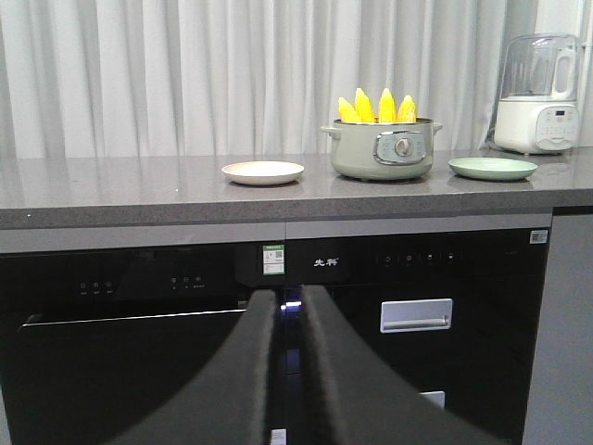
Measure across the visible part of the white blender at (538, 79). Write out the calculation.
True size: about 37.7 cm
Edges: (532, 154), (542, 34)
Apparent size = sqrt((542 - 532)^2 + (154 - 34)^2) = 120 px
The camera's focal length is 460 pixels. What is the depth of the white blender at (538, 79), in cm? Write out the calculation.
Distance from the camera = focal length * true size / apparent size = 460 * 37.7 / 120 = 144.5 cm
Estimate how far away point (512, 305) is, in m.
1.056
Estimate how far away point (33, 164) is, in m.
1.372
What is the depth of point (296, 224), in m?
0.946
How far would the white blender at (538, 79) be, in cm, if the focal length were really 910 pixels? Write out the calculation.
Distance from the camera = focal length * true size / apparent size = 910 * 37.7 / 120 = 285.9 cm
